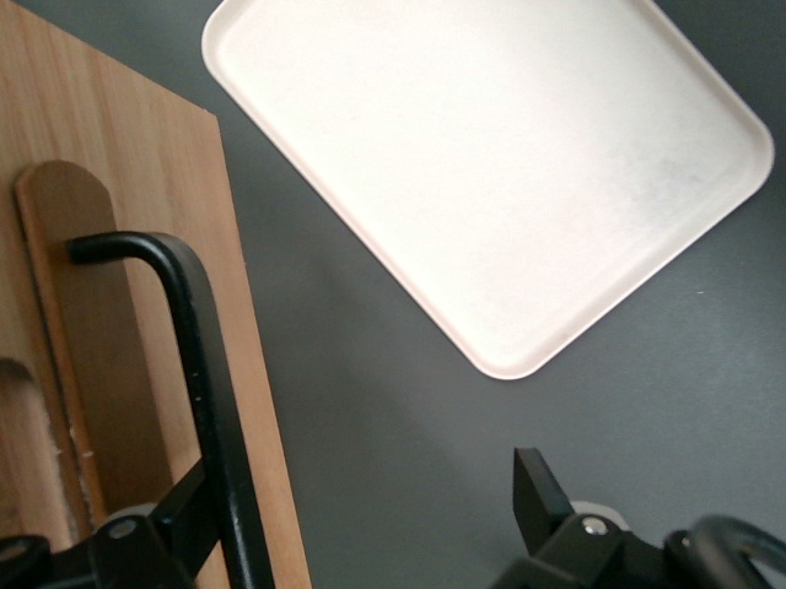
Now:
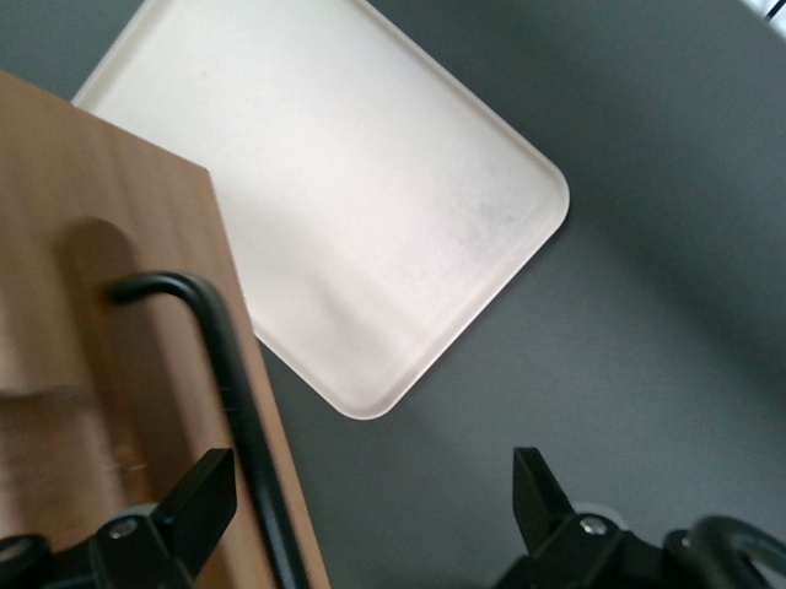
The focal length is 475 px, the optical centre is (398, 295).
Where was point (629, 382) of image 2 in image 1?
out of view
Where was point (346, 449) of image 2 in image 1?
[477, 409]
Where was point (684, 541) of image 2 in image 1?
on the gripper
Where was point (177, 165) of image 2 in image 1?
moved
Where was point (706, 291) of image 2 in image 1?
out of view
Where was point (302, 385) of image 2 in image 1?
[438, 337]
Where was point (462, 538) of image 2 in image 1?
hidden
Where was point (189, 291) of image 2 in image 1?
moved
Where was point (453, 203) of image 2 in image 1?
[633, 155]
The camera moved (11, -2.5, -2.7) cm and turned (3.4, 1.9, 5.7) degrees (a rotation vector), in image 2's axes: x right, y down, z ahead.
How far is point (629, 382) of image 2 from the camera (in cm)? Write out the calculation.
Same point in image 1: out of view, so can't triangulate
Depth ≈ 39.6 cm
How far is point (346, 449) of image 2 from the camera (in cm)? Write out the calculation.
Same point in image 1: (477, 409)
Lens distortion: small
Without the rotation = (477, 409) rotated by (-3.4, -1.9, -5.7) degrees = (474, 431)
Parallax in x = 474 - 346 = 128 px
Pixels from centre = 474 - 398 = 76 px
Depth = (focal length * move right - pixels from centre * move ahead) / parallax = (475 * 11 - 76 * (-2.7)) / 128 = (5225 - (-205.2)) / 128 = 5430.2 / 128 = 42.4 cm
